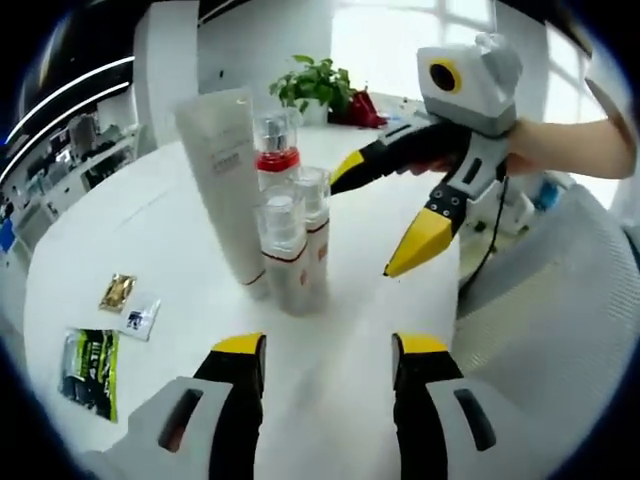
The spot at (x=403, y=249) — depth? -> 12 centimeters
which one closer to camera, the potted plant at (x=320, y=80) or the red-collared pump bottle at (x=278, y=150)? -> the red-collared pump bottle
closer one? the spot at (x=326, y=187) / the tall white tube at (x=225, y=170) -> the tall white tube at (x=225, y=170)
For this image, determine the depth of the spot at (x=489, y=182). -> 10 centimeters
Any idea how far the red-collared pump bottle at (x=278, y=150) is from the spot at (x=403, y=249)? -> 12 centimeters
Give me the range from the camera to the spot at (x=365, y=270). -> 25 centimeters
